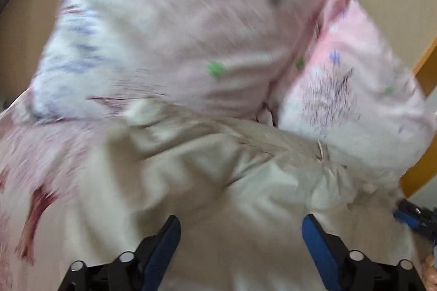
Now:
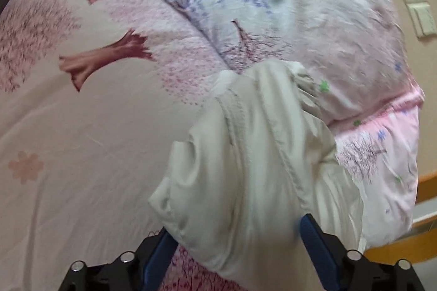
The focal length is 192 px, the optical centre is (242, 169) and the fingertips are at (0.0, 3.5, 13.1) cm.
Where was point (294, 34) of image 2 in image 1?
[139, 54]
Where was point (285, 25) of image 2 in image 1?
[125, 56]
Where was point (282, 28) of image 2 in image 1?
[124, 62]
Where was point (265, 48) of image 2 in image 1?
[127, 93]
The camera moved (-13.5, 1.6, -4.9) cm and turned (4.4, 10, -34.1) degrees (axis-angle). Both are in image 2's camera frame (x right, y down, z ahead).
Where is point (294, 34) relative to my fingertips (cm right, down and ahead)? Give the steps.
Match in image 1: (139, 54)
Lens distortion: too large to triangulate
Depth ≈ 22.3 cm
Right of the camera ≈ 7.7 cm
Down from the camera ≈ -19.8 cm
From the fingertips = (right, down, depth) - fingertips = (7.7, -19.8, 22.3) - (0.0, 3.5, 13.1) = (7.7, -23.3, 9.2) cm
Between the fingers? no
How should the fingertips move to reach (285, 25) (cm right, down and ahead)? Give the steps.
Match in image 1: (125, 56)
Lens distortion: too large to triangulate
Depth ≈ 21.4 cm
Right of the camera ≈ 6.3 cm
Down from the camera ≈ -20.7 cm
From the fingertips = (right, down, depth) - fingertips = (6.3, -20.7, 21.4) - (0.0, 3.5, 13.1) = (6.3, -24.2, 8.3) cm
Between the fingers? no
